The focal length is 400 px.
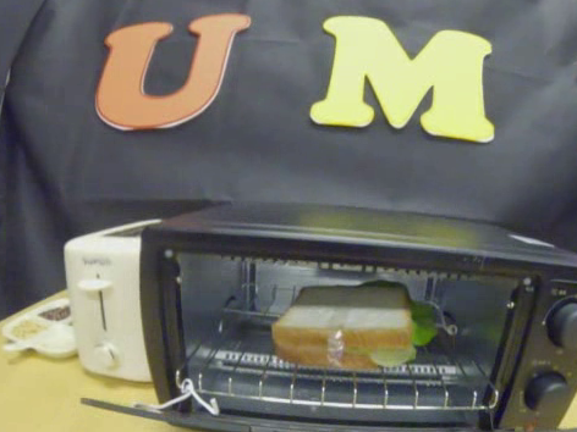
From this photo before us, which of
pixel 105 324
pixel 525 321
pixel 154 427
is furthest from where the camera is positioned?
pixel 105 324

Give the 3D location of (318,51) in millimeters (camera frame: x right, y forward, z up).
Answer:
(41, 747, 386)

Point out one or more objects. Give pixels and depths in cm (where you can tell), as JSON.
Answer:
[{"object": "small dish", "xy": [39, 330], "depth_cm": 43.8}, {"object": "black toaster oven", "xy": [371, 322]}, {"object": "white pop-up toaster", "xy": [108, 306], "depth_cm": 35.4}]

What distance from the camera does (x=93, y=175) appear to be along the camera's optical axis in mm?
721

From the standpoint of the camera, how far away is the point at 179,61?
744 mm

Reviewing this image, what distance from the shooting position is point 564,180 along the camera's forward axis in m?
0.677

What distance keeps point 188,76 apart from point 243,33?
152 millimetres

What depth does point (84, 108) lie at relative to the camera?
73.7 centimetres

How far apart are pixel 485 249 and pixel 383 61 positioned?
638 millimetres

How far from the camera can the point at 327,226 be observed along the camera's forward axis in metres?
0.286

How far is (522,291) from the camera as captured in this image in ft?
0.753

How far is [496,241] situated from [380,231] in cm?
9.9

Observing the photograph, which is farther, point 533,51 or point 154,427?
point 533,51

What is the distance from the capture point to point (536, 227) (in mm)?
679

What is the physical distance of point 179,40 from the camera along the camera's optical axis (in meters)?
0.753

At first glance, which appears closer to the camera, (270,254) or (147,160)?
(270,254)

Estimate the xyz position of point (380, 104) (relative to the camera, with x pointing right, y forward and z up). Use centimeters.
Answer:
(16.1, 72.2, 25.0)

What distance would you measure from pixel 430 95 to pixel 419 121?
0.074 m
